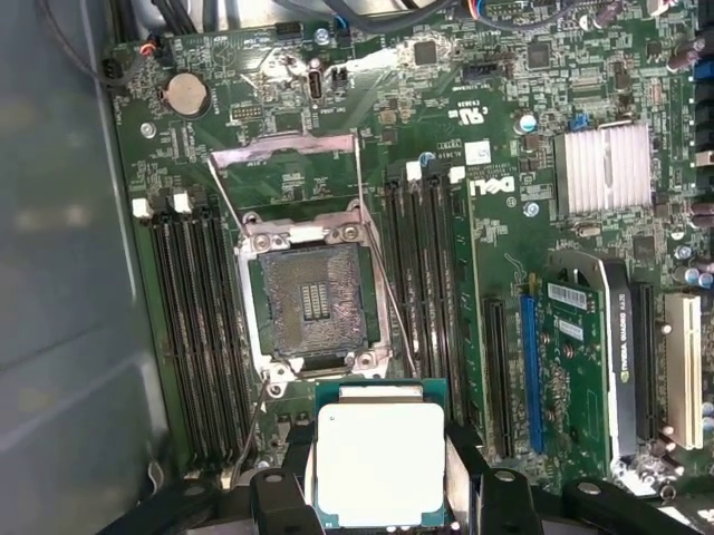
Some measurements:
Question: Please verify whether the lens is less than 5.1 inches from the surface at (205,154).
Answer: no

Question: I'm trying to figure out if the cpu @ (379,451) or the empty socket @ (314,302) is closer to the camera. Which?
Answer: the cpu

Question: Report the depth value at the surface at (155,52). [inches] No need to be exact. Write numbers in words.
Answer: eight inches

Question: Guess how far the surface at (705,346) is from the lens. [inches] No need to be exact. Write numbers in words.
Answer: ten inches

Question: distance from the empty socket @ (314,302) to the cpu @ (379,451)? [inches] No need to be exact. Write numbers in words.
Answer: four inches

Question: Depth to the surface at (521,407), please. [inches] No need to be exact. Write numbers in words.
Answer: ten inches

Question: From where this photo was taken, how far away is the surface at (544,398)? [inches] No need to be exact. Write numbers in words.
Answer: nine inches

